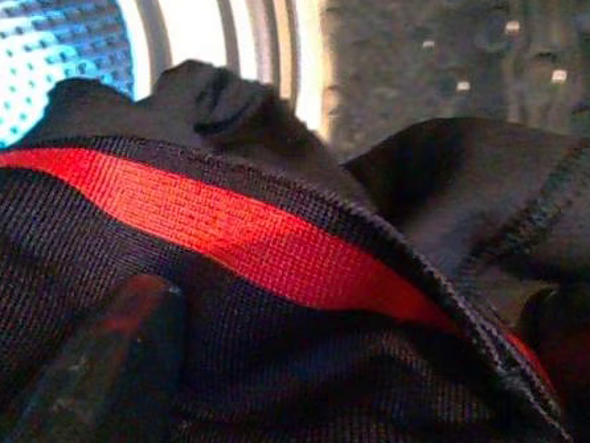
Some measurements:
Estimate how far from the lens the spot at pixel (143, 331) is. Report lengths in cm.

Approx. 7.6 cm.

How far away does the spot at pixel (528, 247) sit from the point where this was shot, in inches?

Approx. 3.7 in.

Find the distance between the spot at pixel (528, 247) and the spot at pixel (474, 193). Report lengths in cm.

Approx. 1.4 cm.

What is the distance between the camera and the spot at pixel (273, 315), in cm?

Approx. 9.4 cm.

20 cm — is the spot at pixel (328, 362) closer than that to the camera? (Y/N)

Y.

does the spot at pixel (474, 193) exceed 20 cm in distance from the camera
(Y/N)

N.

